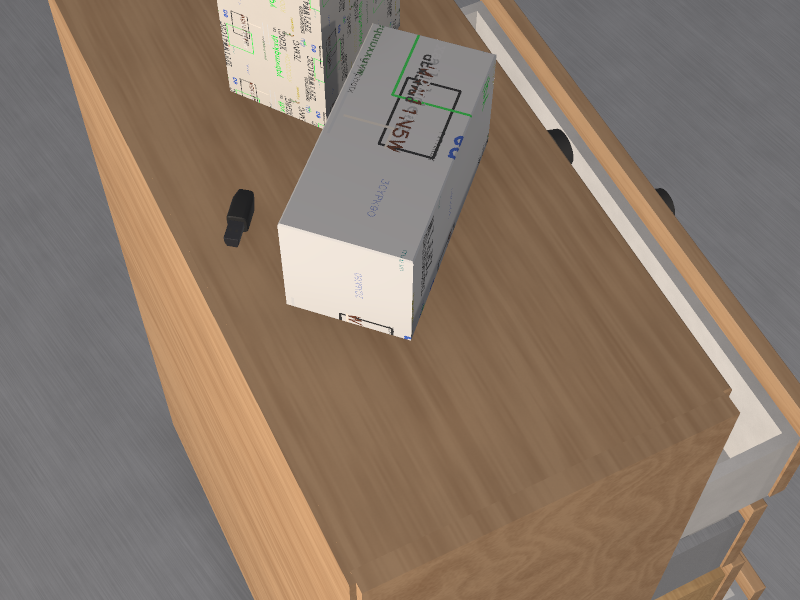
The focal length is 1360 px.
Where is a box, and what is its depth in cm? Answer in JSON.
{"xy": [387, 181], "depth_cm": 65.5}
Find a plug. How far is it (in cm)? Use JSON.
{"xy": [239, 216], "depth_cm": 71.6}
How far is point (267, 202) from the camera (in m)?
0.737
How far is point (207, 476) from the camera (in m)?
1.190
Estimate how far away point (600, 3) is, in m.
1.657
